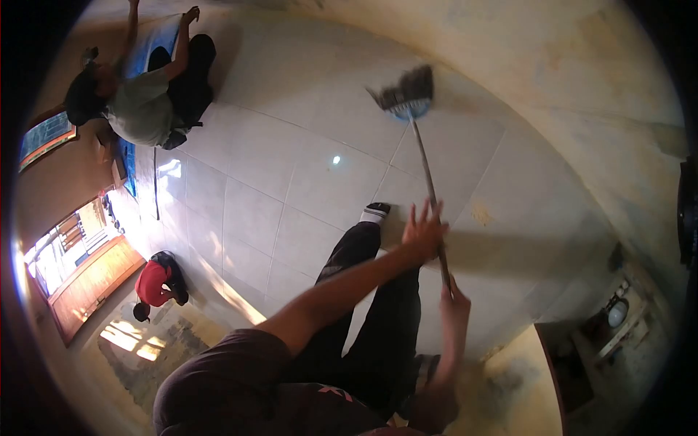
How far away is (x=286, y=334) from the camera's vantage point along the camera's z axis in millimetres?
277

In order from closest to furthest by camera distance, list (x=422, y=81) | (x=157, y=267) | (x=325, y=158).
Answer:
(x=422, y=81) → (x=325, y=158) → (x=157, y=267)

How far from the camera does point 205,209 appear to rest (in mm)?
1334

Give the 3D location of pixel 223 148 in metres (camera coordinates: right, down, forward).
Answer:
(-0.772, -0.382, 1.080)

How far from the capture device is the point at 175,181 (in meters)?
1.328

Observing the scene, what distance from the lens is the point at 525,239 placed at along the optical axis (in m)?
1.030

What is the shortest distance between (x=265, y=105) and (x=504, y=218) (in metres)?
1.334

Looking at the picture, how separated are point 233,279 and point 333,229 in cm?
118.2

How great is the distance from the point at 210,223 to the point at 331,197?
0.991 m

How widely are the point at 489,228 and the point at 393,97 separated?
786 millimetres

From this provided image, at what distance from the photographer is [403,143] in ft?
2.996

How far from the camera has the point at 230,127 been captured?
3.359 feet

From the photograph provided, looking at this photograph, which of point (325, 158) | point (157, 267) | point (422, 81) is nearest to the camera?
point (422, 81)

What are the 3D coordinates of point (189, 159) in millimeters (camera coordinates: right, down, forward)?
(-1135, -374, 1166)

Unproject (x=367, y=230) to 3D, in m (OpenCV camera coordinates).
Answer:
(0.049, 0.074, 1.020)

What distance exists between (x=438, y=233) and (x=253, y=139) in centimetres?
100.5

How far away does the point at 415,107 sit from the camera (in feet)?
2.507

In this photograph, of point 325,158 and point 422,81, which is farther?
point 325,158

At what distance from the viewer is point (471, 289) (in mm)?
1188

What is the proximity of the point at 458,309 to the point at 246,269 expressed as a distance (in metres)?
1.541

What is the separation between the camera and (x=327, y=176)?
1.036 meters

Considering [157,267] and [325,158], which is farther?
[157,267]
